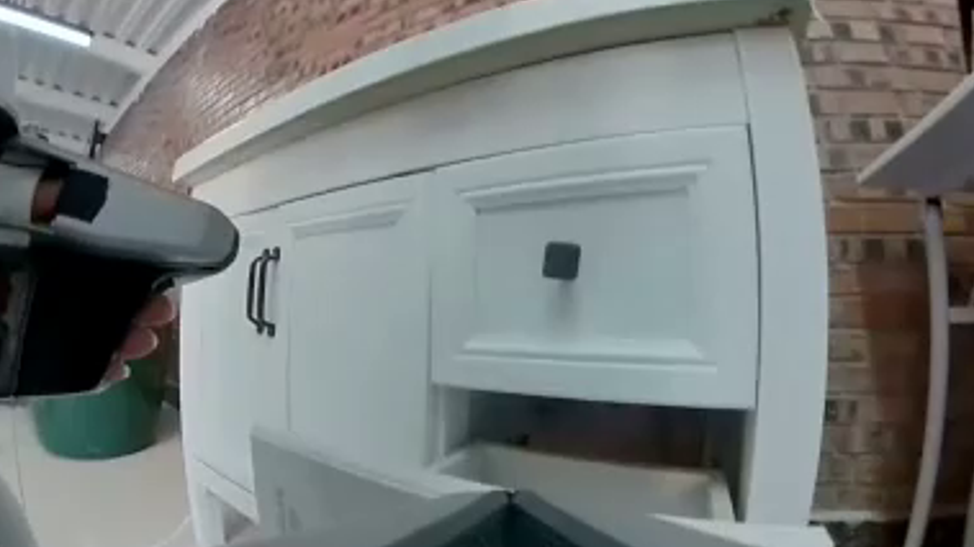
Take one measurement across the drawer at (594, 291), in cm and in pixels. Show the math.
Physical span ≈ 21.7 cm
Edge pixels: (594, 142), (594, 399)
Span in pixels = 399 - 142 = 257 px
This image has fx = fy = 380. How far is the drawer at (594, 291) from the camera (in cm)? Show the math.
Distance from the camera = focal length × physical span / span in pixels = 380 × 21.7 / 257 = 32.1 cm
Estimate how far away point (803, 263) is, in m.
0.244
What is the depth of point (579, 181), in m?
0.320
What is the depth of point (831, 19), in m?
0.593
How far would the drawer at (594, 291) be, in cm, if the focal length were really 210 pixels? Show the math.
Distance from the camera = focal length × physical span / span in pixels = 210 × 21.7 / 257 = 17.7 cm
